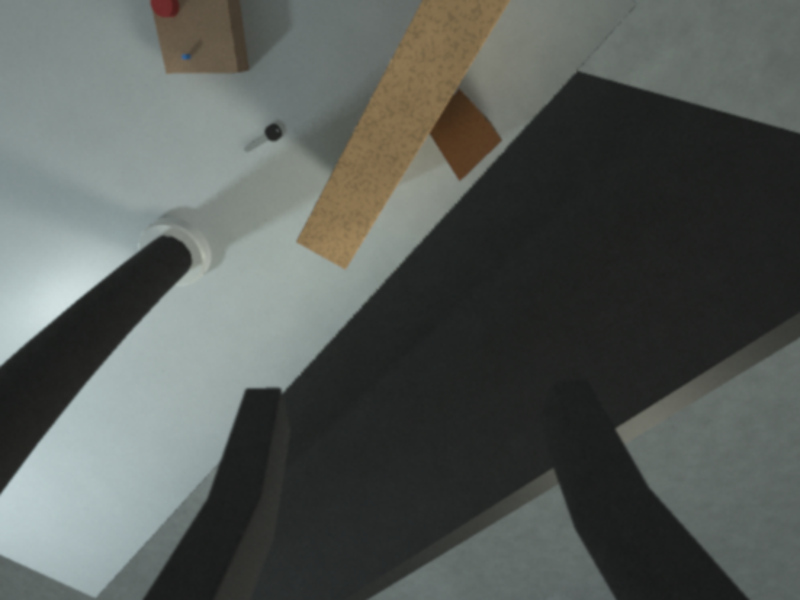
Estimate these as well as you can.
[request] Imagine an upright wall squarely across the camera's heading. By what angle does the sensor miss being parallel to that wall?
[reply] about 60 deg
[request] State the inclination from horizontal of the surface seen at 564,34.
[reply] about 0 deg
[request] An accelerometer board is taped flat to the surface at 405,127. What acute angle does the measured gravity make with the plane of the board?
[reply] about 90 deg
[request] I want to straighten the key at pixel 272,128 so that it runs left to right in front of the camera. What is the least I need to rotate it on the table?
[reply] about 27 deg
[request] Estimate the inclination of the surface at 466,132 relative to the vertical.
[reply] about 27 deg
